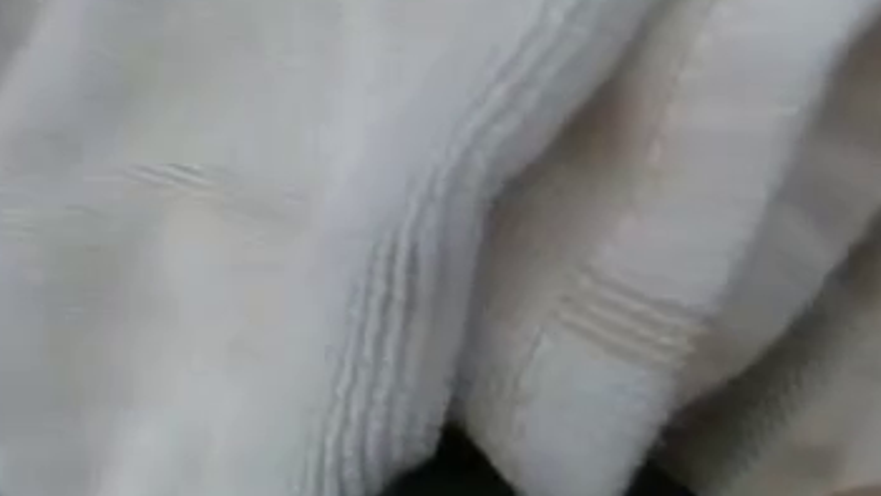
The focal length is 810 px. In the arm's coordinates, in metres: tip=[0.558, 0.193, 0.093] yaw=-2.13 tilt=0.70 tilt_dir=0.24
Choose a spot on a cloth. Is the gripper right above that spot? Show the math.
Cloth: pixel (230, 154)
Where the gripper would land: (521, 433)
Error right in the picture ≈ -0.035 m
Error up in the picture ≈ 0.038 m
Picture right, in the arm's axes = (cos(yaw), sin(yaw)) = (cos(-2.13), sin(-2.13)) = (-0.531, -0.848)
Picture up, in the arm's axes = (-sin(yaw), cos(yaw)) = (0.848, -0.531)
Move = error right × picture right + error up × picture up = -0.035 × (-0.531, -0.848) + 0.038 × (0.848, -0.531) = (0.051, 0.010) m
Target = tip + move = (0.558, 0.193) + (0.051, 0.010) = (0.609, 0.203) m
Distance to move = √(0.051² + 0.010²) = 0.052 m
Lined up (within 0.02 m)? 0.052 ≥ 0.02, so no
